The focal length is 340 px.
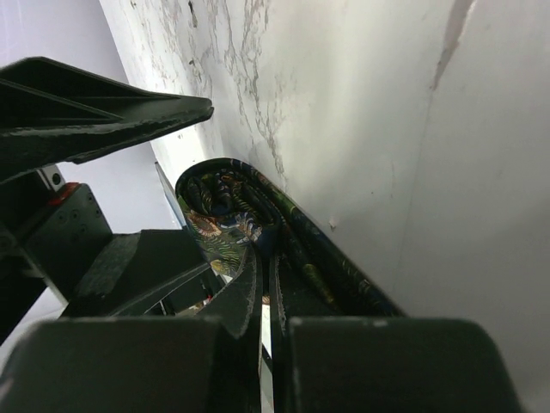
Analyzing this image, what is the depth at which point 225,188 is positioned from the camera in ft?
0.498

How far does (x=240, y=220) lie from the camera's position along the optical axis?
13.6cm

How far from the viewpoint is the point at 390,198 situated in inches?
3.01

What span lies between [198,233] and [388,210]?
0.304ft

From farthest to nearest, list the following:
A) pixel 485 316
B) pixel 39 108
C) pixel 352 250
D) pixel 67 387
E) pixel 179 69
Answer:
pixel 179 69
pixel 39 108
pixel 352 250
pixel 485 316
pixel 67 387

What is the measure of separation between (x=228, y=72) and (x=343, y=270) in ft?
0.298

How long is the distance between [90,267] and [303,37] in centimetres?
16.9

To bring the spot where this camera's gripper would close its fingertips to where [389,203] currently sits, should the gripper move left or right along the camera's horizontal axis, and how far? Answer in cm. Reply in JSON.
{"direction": "right", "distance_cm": 2.9}

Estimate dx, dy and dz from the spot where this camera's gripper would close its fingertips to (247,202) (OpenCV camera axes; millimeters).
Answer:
(-9, -23, -3)

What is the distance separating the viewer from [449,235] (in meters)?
0.065

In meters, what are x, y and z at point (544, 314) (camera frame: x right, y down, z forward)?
(0.043, 0.017, 0.053)

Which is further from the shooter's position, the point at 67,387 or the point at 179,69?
the point at 179,69

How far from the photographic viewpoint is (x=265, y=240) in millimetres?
129

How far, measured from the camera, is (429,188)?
6.5 cm

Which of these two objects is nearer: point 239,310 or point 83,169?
point 239,310

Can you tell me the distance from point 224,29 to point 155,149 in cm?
46.7

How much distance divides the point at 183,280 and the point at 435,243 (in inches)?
5.50

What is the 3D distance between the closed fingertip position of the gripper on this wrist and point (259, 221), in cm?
2.3

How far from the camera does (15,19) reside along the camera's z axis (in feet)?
1.583

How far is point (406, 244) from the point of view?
0.078 metres

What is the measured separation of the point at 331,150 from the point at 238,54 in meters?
0.058

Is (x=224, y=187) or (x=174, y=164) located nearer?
(x=224, y=187)

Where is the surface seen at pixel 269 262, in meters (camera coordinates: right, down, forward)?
(-0.001, 0.021, 0.126)

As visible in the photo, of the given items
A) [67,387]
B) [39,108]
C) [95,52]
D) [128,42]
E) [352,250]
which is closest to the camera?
[67,387]

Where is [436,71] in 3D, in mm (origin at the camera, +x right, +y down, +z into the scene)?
(27, -22, 54)

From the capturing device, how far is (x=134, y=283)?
0.172m

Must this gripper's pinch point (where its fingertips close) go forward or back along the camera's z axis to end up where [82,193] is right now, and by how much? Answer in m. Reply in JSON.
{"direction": "forward", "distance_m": 0.032}
